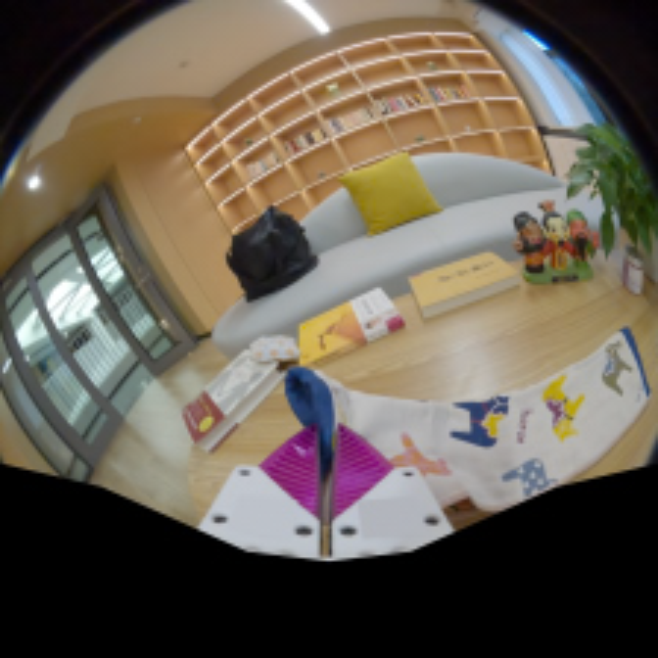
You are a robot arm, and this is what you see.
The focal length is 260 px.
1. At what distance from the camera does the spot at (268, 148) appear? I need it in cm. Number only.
235.5
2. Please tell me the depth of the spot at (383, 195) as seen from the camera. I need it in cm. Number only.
112.7
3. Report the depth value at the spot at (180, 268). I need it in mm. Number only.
2182
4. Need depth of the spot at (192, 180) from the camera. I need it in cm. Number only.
235.3
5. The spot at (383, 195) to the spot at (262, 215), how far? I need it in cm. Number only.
59.3
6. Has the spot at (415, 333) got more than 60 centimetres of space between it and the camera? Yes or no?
No
